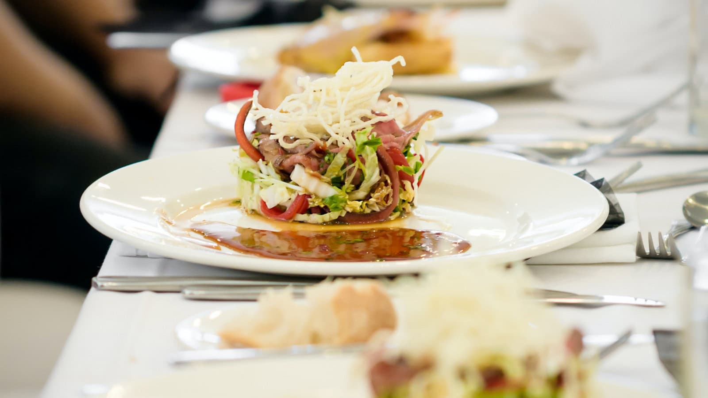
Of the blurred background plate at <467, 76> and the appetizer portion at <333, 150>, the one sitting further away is the blurred background plate.
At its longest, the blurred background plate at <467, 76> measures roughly 30.8 centimetres.
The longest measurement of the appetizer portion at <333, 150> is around 9.8 centimetres.
